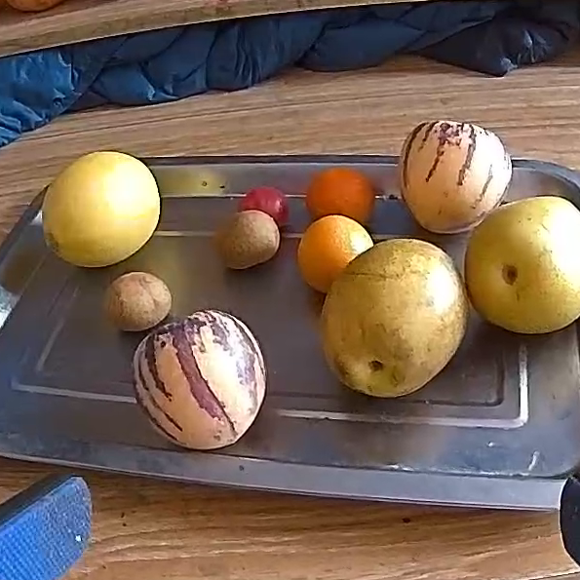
- From the camera's view, is the claim 'the striped melon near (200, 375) is not right of the yellow fruit near (102, 204)' mistaken?
- Yes
- Once the image is turned upside down by a half-turn rotation, is the striped melon on the left or right of the yellow fruit near (102, 204)?
- Left
- If each object's y is its pixel distance from the top edge of the image, which is nearer zero, the striped melon or the small red tomato near (265, 199)?
- The small red tomato
- If pixel size alone were used to judge real size, would that method underestimate or overestimate the small red tomato near (265, 199) relative to the striped melon?
- Underestimate
- With the least rotation, the arm should get the steel tray near (26, 370) off the edge of the image. Should the camera yaw left or right?
- Right
